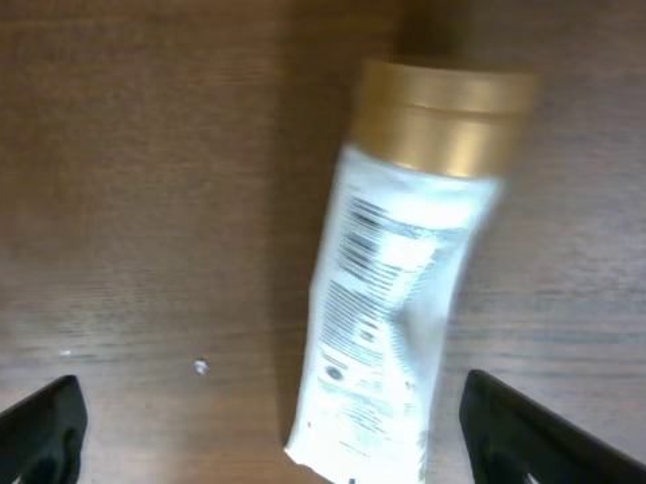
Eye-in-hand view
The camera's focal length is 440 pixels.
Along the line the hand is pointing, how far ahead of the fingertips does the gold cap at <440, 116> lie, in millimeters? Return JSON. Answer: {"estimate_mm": 51}
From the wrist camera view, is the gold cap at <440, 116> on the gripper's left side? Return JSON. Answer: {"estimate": false}
